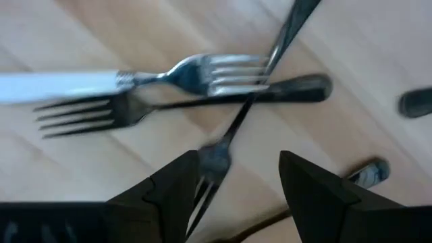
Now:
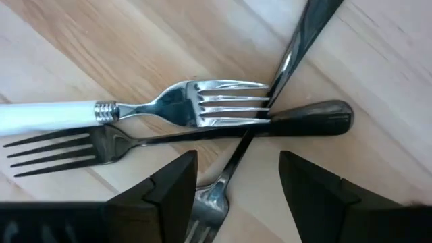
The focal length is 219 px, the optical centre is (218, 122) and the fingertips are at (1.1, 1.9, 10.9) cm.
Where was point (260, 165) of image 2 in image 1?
[258, 127]
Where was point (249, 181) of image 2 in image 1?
[248, 142]
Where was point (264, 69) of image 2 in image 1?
[262, 44]
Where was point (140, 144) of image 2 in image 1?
[156, 109]
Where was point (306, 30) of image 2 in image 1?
[295, 18]
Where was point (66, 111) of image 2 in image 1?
[89, 79]
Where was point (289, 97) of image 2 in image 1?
[282, 70]
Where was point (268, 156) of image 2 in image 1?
[265, 119]
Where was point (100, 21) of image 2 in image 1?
out of view
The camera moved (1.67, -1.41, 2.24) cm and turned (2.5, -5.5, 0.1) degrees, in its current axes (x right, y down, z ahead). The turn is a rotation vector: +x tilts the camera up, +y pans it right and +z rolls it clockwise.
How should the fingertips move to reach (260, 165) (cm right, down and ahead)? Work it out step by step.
Match in image 1: (258, 127)
Lens distortion: small
Corrected for the turn = (258, 127) rotated by (-2.5, 5.5, -0.1) degrees = (280, 137)
Disparity in y = 137 - 165 = -28 px
Pixels from centre = 137 - 122 = 15 px
Depth = (focal length · move down - pixels from centre · move ahead) / disparity = (219 · (-1.41) - 15 · 2.24) / (-28) = (-308.79 - 33.6) / (-28) = -342.39 / (-28) = 12.2 cm
Right of the camera = (x - centre x) · depth / focal length = (260 - 218) · 12.2 / 219 = 2.3 cm
Down from the camera = (y - centre y) · depth / focal length = (165 - 122) · 12.2 / 219 = 2.4 cm
Offset = (right, down, depth) - fingertips = (2.3, 2.4, 12.2) - (1.1, 1.9, 10.9) = (1.2, 0.5, 1.3) cm
Between the fingers? maybe
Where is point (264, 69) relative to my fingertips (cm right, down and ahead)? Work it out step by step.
Match in image 1: (262, 44)
Lens distortion: small
Corrected for the turn = (262, 44) rotated by (-2.5, 5.5, -0.1) degrees = (283, 53)
Disparity in x = 283 - 264 = 19 px
Pixels from centre = 283 - 218 = 65 px
Depth = (focal length · move right - pixels from centre · move ahead) / disparity = (219 · 1.67 - 65 · 2.24) / 19 = (365.73 - 145.6) / 19 = 220.13 / 19 = 11.6 cm
Right of the camera = (x - centre x) · depth / focal length = (264 - 218) · 11.6 / 219 = 2.4 cm
Down from the camera = (y - centre y) · depth / focal length = (69 - 122) · 11.6 / 219 = -2.8 cm
Offset = (right, down, depth) - fingertips = (2.4, -2.8, 11.6) - (1.1, 1.9, 10.9) = (1.3, -4.7, 0.7) cm
Between the fingers? no
